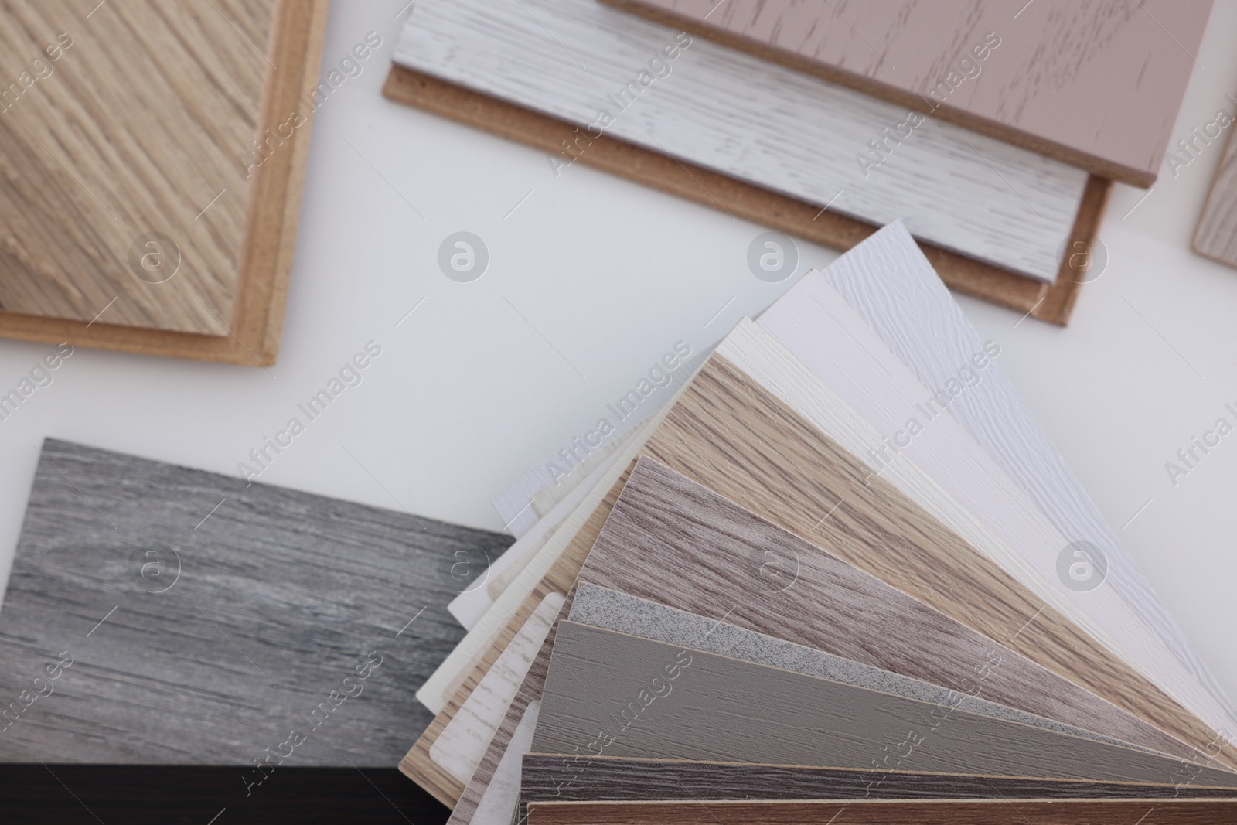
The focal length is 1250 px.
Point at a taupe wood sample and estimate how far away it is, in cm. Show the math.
Location: (822, 515)
Opposite edges: (593, 515), (1211, 731)
Size in the image = √((1211 - 593)² + (731 - 515)²) = 655 px
Physical size ≈ 12.5 cm
Distance = focal length × physical size / size in the image = 1250 × 12.5 / 655 = 23.9 cm
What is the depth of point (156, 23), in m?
0.266
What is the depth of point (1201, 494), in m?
0.296
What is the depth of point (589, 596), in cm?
21.8
